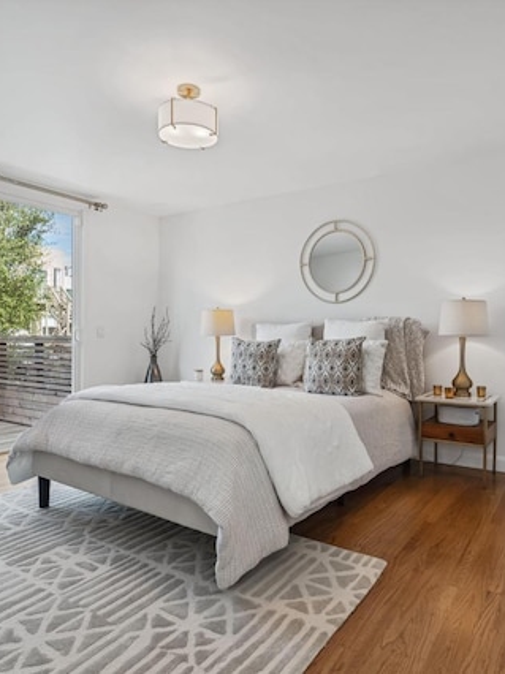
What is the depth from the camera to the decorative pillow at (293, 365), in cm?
384.2
